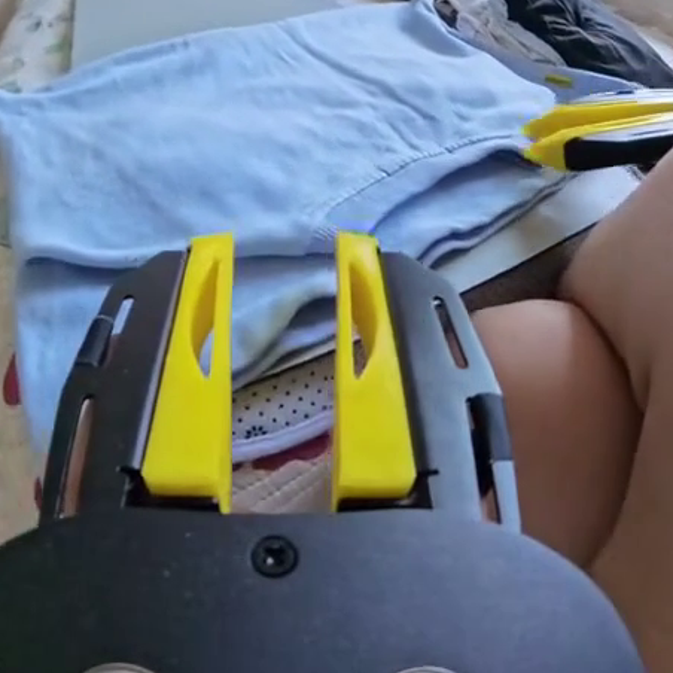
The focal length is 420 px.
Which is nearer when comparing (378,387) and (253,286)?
(378,387)

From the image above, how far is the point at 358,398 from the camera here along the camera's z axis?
80mm

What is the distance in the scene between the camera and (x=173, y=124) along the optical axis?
0.243 metres

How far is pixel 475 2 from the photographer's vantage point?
502 millimetres

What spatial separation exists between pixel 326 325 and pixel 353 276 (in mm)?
91

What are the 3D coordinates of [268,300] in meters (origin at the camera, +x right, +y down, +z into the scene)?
(-0.031, -0.016, 0.191)

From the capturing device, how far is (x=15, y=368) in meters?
0.176

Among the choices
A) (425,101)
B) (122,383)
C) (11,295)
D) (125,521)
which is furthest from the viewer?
(425,101)

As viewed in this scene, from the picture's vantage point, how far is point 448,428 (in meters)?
0.077

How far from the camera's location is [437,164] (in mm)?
254

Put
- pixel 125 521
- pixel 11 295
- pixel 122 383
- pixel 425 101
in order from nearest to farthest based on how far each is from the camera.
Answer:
pixel 125 521, pixel 122 383, pixel 11 295, pixel 425 101

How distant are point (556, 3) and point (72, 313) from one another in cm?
66.2

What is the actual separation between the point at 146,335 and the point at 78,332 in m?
0.117

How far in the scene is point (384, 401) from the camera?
0.080m

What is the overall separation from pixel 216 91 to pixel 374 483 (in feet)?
1.031

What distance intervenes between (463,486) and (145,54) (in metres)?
0.408

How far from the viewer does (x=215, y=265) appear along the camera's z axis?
10.3cm

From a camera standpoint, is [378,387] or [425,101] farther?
[425,101]

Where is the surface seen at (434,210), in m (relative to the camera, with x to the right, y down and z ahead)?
(0.060, -0.073, 0.241)

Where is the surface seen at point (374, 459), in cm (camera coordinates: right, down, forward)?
(0.7, 2.1, 7.2)

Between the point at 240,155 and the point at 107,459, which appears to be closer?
the point at 107,459

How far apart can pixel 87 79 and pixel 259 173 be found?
218 millimetres

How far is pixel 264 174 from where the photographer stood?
22.8 centimetres
